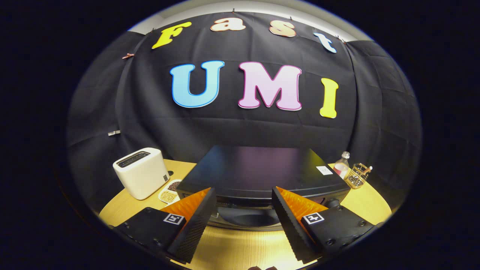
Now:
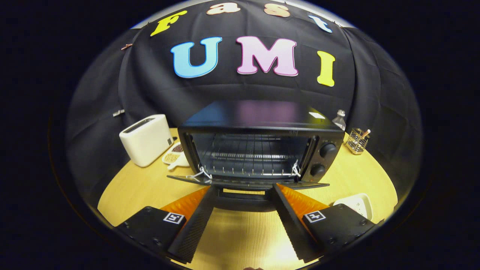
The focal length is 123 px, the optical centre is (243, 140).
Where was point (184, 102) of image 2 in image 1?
[181, 133]
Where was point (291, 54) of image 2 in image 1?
[295, 84]
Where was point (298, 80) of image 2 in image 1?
[301, 114]
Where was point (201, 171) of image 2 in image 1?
hidden
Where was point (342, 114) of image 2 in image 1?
[347, 157]
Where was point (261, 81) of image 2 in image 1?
[263, 117]
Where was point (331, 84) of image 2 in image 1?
[333, 115]
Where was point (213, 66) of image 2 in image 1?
[214, 96]
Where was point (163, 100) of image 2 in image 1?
[160, 130]
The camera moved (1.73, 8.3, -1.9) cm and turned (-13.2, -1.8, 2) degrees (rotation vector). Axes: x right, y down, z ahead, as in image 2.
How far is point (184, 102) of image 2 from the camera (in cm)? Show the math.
In image 1: (181, 133)
Lens distortion: too large to triangulate
Depth ≈ 64.3 cm
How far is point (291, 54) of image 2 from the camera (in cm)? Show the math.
In image 1: (295, 84)
Lens distortion: too large to triangulate
Depth ≈ 50.6 cm
